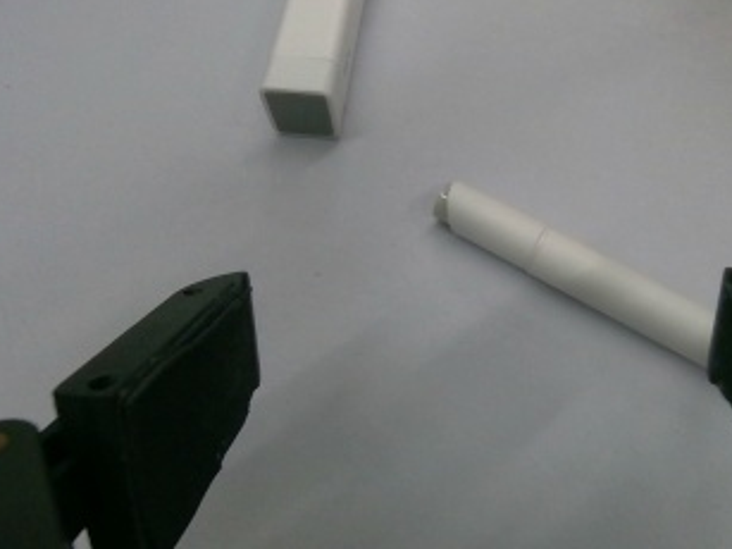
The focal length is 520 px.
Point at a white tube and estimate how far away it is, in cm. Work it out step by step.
Position in the image: (556, 258)
Edges: (566, 291), (589, 249)
Size in the image = sqrt((589 - 566)^2 + (291 - 249)^2) = 48 px
Real size: about 1.2 cm
Distance = focal length * real size / size in the image = 520 * 1.2 / 48 = 13.0 cm
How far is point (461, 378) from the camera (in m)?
0.125
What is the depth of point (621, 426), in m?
0.121
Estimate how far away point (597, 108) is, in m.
0.163
